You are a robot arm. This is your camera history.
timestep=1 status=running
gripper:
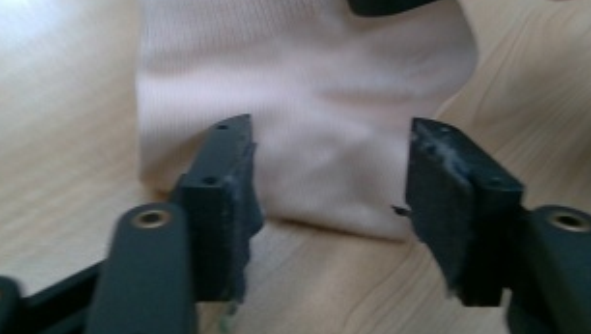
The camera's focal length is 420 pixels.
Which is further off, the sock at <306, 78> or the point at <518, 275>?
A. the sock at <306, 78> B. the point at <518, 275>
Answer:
A. the sock at <306, 78>
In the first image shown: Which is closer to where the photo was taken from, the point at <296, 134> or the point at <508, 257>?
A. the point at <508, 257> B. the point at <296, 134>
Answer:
A. the point at <508, 257>
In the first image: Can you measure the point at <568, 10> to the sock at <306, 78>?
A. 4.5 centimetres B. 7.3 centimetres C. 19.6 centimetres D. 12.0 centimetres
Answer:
C. 19.6 centimetres
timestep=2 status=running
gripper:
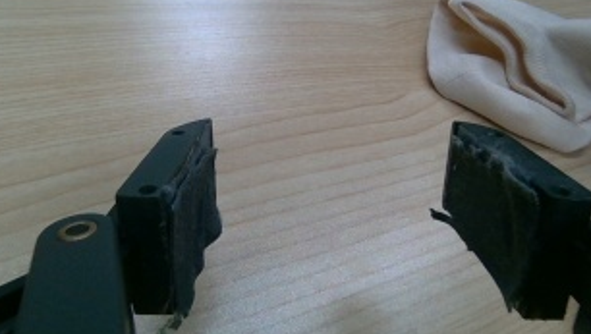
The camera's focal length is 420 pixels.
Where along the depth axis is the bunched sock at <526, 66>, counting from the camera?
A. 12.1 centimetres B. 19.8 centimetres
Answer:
B. 19.8 centimetres
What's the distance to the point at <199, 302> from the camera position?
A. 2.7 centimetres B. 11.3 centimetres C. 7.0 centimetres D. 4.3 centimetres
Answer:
B. 11.3 centimetres
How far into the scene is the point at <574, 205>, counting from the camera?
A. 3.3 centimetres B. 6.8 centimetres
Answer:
B. 6.8 centimetres
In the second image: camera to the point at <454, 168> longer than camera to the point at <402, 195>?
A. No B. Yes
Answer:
A. No
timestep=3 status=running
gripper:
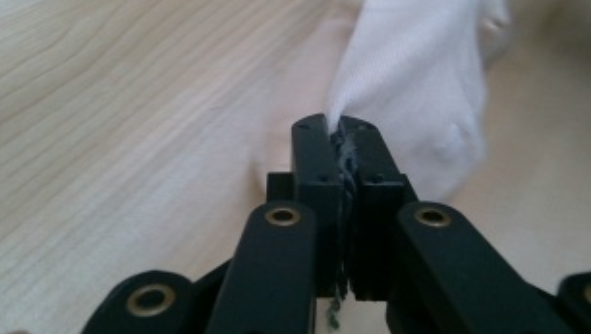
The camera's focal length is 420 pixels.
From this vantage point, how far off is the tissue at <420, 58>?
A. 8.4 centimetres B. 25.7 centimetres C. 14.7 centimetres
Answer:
C. 14.7 centimetres
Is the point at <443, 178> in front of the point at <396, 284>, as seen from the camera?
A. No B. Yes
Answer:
A. No
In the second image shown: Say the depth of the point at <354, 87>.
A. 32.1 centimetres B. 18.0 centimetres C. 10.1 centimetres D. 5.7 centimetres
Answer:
B. 18.0 centimetres
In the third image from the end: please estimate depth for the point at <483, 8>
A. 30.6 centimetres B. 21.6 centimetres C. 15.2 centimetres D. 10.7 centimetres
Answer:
B. 21.6 centimetres
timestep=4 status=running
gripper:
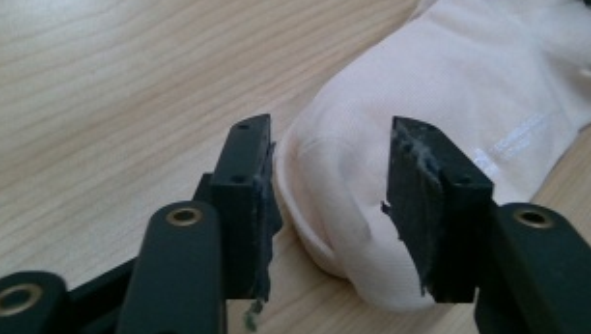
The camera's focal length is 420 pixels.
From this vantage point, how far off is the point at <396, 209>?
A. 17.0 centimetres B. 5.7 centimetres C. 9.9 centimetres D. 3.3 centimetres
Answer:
C. 9.9 centimetres
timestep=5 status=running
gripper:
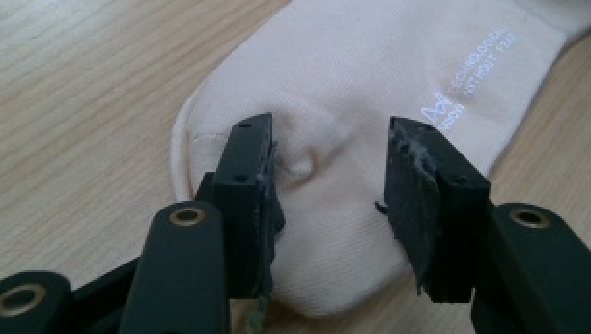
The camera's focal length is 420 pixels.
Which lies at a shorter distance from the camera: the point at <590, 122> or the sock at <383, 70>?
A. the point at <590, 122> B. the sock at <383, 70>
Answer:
B. the sock at <383, 70>
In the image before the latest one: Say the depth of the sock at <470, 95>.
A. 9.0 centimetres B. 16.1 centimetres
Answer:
B. 16.1 centimetres
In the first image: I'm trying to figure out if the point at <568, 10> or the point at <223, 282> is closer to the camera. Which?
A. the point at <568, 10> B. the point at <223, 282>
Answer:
B. the point at <223, 282>
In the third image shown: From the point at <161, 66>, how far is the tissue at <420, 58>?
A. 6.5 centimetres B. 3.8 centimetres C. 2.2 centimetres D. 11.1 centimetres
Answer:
D. 11.1 centimetres
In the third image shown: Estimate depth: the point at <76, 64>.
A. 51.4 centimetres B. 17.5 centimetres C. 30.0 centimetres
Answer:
B. 17.5 centimetres
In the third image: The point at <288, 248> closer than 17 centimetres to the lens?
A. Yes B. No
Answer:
A. Yes
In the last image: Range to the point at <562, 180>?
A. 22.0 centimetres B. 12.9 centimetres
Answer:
B. 12.9 centimetres
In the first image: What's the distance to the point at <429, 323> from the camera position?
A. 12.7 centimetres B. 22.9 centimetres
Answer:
A. 12.7 centimetres
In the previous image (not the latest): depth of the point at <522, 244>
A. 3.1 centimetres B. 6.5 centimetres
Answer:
B. 6.5 centimetres
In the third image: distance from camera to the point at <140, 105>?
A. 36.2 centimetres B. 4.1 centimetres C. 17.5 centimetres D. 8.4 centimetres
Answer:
C. 17.5 centimetres
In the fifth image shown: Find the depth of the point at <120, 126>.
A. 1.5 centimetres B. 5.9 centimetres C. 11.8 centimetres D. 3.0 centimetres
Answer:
C. 11.8 centimetres
